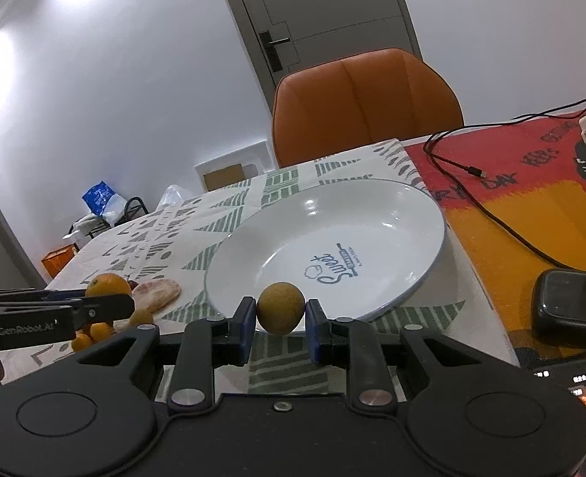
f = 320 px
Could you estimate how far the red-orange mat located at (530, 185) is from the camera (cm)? About 28.6 cm.
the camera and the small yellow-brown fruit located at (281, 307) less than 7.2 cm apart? No.
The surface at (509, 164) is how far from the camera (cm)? About 33.8 cm.
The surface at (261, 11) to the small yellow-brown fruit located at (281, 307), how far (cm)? About 171.2 cm.
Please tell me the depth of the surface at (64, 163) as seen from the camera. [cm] About 180.2 cm.
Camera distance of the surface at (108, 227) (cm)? About 192.7 cm.
